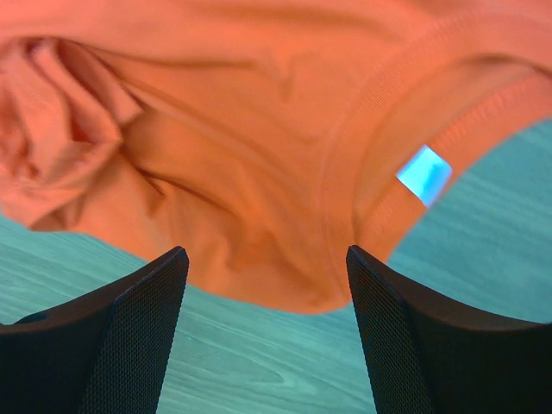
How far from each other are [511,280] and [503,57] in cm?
14.9

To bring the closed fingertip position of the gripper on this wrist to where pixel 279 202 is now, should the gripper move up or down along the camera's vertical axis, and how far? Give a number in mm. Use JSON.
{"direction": "up", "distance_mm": 24}

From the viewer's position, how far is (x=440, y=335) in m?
0.064

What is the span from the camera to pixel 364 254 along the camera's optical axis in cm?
13.2

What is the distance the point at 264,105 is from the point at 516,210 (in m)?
0.178

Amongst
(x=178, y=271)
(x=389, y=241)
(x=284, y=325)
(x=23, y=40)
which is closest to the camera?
(x=178, y=271)

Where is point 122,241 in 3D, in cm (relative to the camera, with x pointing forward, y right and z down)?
(23.0, -10.5, 2.2)

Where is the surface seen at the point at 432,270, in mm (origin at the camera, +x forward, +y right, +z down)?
(238, 109, 43)

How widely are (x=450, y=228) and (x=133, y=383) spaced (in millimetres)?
209

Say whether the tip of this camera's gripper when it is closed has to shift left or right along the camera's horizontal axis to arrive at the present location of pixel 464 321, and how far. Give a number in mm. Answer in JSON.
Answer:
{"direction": "right", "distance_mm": 43}

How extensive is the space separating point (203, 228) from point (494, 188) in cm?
19.0

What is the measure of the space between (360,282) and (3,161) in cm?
21.1

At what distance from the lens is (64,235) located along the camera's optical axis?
241 millimetres

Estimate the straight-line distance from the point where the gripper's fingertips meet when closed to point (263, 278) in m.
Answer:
0.088

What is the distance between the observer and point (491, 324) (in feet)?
0.209

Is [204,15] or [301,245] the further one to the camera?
[301,245]

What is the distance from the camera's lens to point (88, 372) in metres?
0.074

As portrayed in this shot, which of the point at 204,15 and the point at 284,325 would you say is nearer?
the point at 204,15

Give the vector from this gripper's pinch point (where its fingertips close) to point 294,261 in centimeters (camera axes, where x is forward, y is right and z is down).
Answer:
(8.3, 1.7, 1.6)

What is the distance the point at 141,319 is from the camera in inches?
3.99

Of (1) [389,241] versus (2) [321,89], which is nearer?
(2) [321,89]

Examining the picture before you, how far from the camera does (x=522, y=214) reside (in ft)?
0.732

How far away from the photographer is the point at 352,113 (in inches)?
8.19

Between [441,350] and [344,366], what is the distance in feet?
0.741

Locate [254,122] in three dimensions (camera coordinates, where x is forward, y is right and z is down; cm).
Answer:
(21.1, -1.4, -5.4)

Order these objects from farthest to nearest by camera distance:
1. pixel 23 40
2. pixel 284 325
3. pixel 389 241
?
pixel 284 325
pixel 389 241
pixel 23 40

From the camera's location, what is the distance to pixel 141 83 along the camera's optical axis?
0.680 feet
